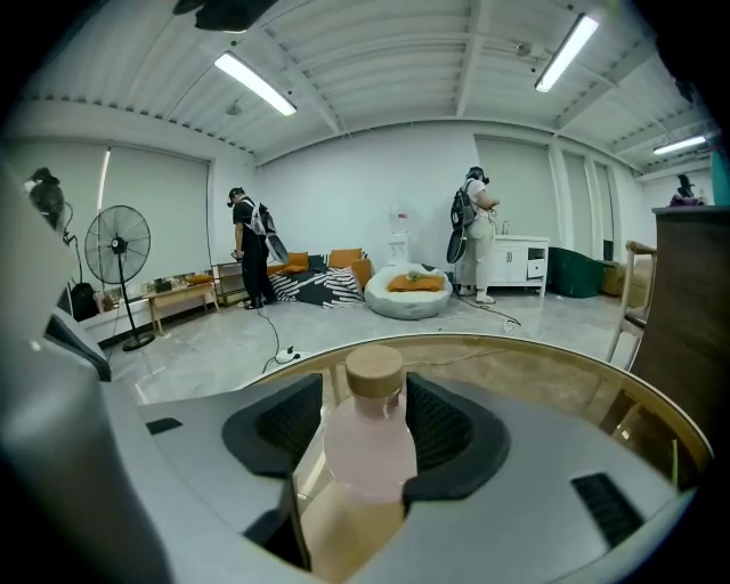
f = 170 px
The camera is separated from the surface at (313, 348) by 1.11m.
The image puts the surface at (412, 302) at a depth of 1.43m.
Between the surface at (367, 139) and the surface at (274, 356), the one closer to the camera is the surface at (274, 356).
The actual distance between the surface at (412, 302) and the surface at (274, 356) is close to 1.13m.
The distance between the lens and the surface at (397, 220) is 2.14m.
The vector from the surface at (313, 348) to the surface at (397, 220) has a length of 1.84m.
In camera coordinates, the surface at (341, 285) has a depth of 2.11m.
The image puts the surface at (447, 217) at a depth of 2.20m.
